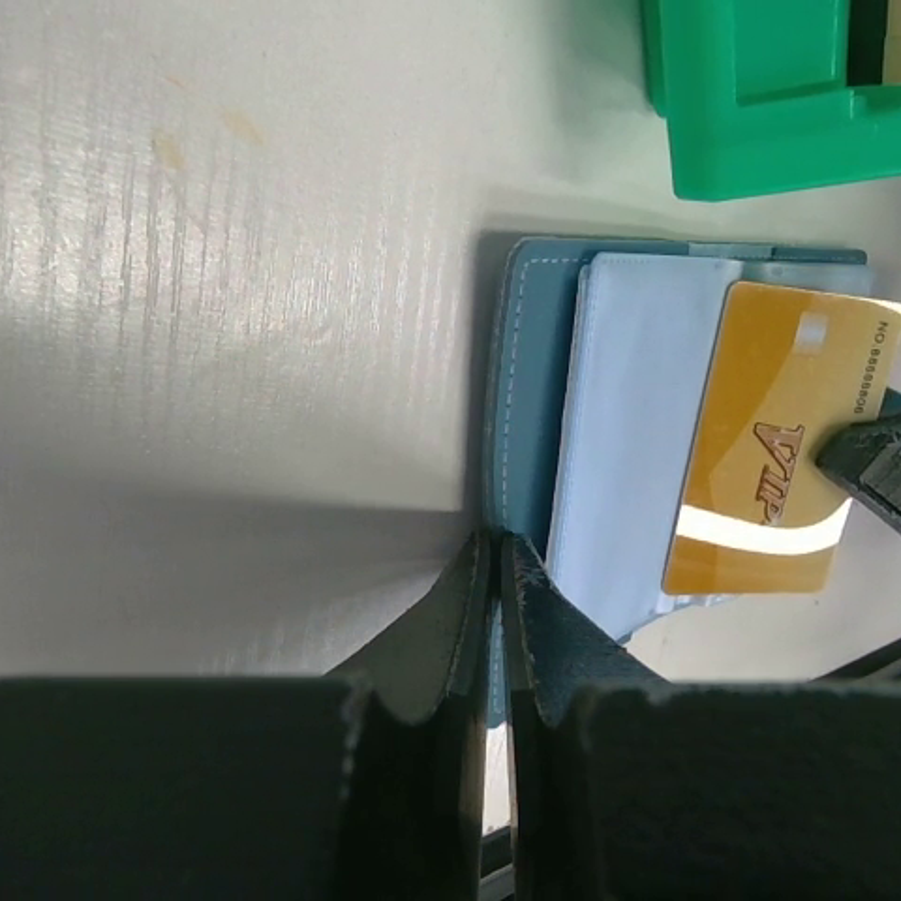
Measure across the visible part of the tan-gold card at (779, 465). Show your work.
Real span ≈ 8.1 cm
Edges: (751, 593), (819, 292)
Span in the image = √((819 - 751)² + (593 - 292)²) = 309 px
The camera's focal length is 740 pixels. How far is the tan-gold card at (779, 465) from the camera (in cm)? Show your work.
Distance = focal length × real span / span in the image = 740 × 8.1 / 309 = 19.4 cm
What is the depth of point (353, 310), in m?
0.12
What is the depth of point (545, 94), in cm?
13.3
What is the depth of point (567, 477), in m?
0.15
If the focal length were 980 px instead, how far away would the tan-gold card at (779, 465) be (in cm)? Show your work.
Distance = focal length × real span / span in the image = 980 × 8.1 / 309 = 25.7 cm
